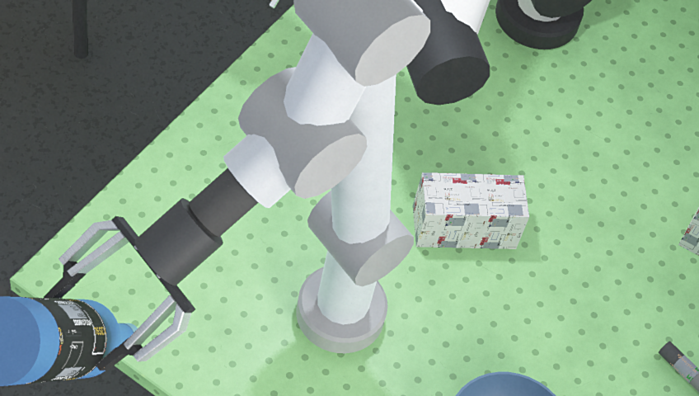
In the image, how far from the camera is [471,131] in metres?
2.039

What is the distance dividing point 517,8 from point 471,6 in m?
0.332

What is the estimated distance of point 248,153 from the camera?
4.542 feet

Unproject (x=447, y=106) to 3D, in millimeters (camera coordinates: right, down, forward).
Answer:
(132, -124, 2058)

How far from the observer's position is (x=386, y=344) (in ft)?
6.056

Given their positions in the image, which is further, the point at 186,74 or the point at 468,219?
the point at 186,74

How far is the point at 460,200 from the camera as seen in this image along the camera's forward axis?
6.171ft

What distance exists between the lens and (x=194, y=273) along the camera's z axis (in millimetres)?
1867

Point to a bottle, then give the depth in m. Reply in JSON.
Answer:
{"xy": [55, 338], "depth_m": 1.317}

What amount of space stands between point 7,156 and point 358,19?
5.530ft

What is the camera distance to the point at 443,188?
188.7 cm

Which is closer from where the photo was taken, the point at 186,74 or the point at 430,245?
the point at 430,245

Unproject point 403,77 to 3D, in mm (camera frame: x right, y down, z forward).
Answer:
(74, -164, 2075)

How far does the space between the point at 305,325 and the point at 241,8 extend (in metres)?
1.404

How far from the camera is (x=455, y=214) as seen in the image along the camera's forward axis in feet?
6.130

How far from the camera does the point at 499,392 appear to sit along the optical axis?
180.0cm

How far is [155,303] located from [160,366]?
0.281 ft

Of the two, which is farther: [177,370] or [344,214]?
[177,370]
